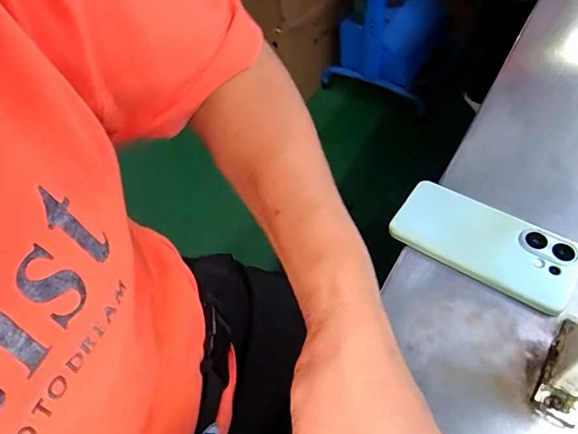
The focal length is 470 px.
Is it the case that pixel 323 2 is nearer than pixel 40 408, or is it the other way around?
pixel 40 408

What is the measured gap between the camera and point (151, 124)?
11.44 inches

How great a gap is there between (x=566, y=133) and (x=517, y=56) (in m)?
0.171

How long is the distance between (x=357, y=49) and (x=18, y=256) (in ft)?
4.919

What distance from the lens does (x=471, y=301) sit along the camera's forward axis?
0.405 meters

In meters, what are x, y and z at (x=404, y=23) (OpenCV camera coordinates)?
(0.383, -0.642, 1.526)

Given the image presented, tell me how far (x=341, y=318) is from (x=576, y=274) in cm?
29.9

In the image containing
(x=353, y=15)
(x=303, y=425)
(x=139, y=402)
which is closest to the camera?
(x=303, y=425)

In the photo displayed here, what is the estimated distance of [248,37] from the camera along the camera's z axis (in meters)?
0.287

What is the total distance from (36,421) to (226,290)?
25.5cm

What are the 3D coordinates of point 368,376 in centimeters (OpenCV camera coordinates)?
(3.3, 6.6, 19.5)

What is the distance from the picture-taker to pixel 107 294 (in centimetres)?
21.2

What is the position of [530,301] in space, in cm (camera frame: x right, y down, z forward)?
(20.5, 7.1, 39.6)

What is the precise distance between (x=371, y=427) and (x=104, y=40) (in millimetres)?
197

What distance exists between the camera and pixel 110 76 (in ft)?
0.730

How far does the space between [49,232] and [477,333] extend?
337 millimetres

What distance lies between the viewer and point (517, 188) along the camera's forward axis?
0.477 meters

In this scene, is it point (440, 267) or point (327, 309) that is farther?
point (440, 267)

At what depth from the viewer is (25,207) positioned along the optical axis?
17.8 centimetres

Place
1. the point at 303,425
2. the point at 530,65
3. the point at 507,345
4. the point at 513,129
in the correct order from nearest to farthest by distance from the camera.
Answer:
the point at 303,425 → the point at 507,345 → the point at 513,129 → the point at 530,65

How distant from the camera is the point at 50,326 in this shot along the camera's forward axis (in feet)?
0.604

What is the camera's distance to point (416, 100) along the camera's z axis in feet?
4.978

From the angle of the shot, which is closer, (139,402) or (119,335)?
(119,335)
